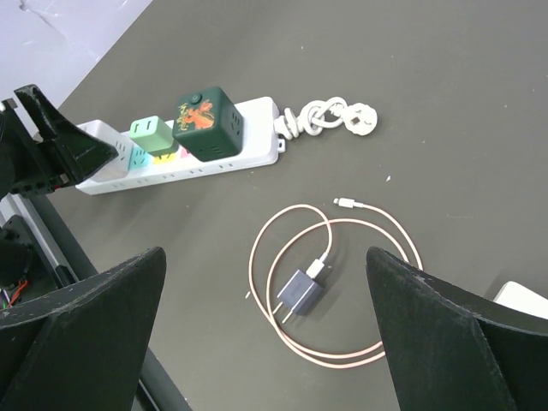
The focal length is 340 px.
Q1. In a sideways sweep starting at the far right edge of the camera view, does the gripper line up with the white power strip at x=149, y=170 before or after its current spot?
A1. After

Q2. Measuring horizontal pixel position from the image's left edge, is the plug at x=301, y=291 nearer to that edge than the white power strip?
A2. No

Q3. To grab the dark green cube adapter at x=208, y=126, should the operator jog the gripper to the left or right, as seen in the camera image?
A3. Left

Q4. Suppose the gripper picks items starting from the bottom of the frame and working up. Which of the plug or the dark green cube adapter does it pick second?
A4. The dark green cube adapter

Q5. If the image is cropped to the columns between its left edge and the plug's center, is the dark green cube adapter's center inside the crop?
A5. Yes

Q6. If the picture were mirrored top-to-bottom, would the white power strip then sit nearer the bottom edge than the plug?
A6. Yes

